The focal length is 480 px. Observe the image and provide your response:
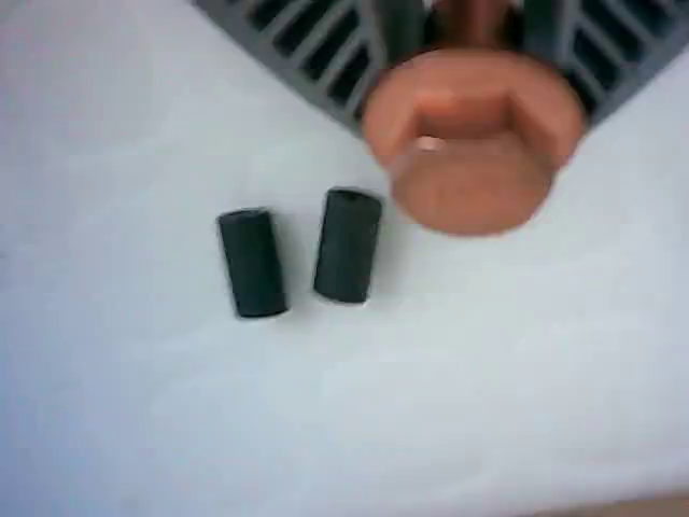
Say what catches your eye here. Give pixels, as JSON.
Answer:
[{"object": "white sheet", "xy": [130, 409]}, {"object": "copper bolt", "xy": [474, 145]}]

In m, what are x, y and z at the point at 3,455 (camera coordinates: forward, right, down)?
(0.259, -0.182, 0.105)

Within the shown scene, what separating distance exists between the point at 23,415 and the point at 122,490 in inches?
2.72

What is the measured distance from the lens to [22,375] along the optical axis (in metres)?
0.274

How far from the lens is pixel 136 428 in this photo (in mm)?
277

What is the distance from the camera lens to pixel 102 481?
26.3 centimetres

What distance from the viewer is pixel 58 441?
26.6 cm

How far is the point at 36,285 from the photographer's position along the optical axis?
11.35 inches

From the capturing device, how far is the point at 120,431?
0.901 ft

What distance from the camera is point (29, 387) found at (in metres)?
0.273

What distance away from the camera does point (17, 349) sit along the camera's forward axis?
27.8cm

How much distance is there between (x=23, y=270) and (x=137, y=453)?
0.127m

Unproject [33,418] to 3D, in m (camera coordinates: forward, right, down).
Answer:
(0.268, -0.171, 0.088)
